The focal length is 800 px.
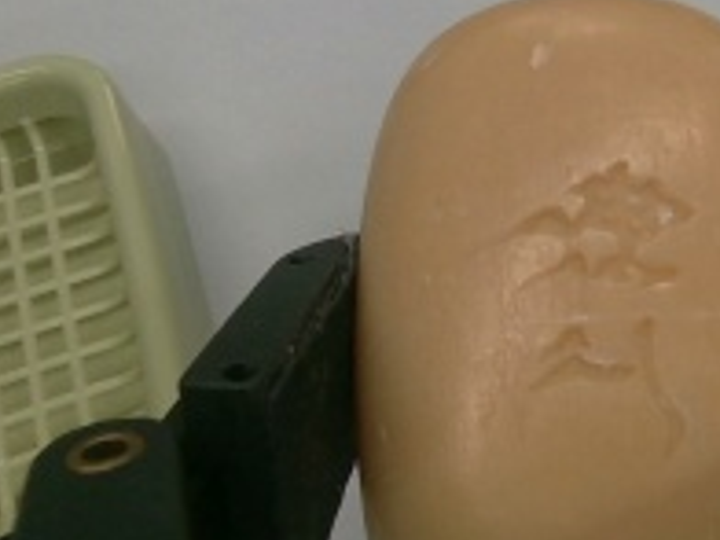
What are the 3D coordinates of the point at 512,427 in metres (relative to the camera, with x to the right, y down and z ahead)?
(0.014, 0.015, 0.073)

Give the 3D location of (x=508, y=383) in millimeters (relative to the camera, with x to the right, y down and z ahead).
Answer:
(14, 11, 74)

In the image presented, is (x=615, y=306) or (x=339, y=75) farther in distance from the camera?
(x=339, y=75)

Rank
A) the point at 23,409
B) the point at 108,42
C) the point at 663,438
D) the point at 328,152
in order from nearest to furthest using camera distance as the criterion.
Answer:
1. the point at 663,438
2. the point at 23,409
3. the point at 328,152
4. the point at 108,42

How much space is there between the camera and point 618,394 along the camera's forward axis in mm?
71

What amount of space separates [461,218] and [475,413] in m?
0.020

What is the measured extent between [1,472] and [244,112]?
4.35 inches

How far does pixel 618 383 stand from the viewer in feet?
0.234

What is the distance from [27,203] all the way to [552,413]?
17.3cm

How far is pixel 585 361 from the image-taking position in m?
0.073

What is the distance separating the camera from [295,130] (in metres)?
0.231

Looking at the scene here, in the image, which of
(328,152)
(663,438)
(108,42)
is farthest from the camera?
(108,42)

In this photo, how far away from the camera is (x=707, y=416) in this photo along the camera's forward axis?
6.9cm

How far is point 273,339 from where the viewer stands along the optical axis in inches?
3.01

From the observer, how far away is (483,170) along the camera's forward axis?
0.081 metres

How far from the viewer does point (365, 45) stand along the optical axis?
0.242m

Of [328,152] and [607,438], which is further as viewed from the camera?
[328,152]

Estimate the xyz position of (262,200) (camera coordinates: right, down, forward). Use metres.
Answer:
(-0.025, -0.019, 0.221)

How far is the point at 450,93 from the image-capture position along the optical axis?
87 millimetres

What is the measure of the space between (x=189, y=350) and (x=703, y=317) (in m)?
0.125

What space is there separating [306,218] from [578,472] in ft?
0.503

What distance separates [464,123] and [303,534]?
44 mm
